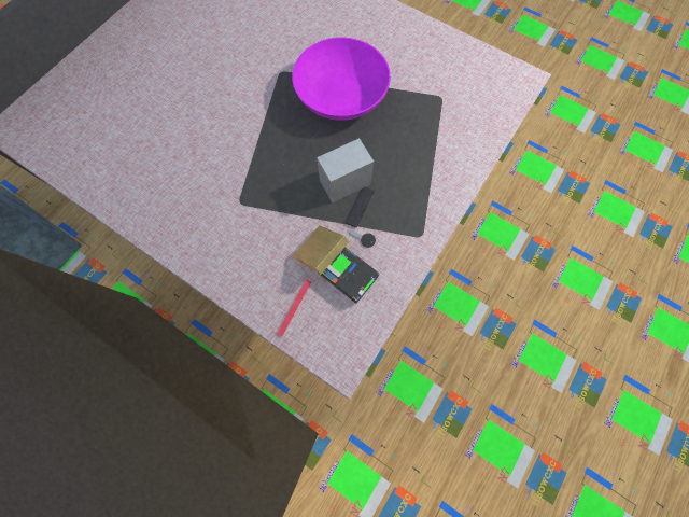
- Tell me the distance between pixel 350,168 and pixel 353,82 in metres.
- 0.26 meters
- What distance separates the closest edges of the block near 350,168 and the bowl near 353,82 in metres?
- 0.07 meters
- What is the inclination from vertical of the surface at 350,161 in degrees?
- 90 degrees
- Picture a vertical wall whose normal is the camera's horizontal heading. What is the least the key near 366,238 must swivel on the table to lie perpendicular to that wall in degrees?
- 53 degrees
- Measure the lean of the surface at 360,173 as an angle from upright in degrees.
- 1 degree
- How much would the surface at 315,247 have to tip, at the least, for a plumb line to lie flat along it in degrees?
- 53 degrees
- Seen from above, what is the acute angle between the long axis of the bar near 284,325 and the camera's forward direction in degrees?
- 27 degrees
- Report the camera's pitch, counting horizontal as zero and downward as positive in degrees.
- 73 degrees
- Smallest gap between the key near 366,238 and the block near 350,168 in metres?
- 0.06 meters
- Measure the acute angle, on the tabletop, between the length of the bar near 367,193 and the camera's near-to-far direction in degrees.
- 24 degrees
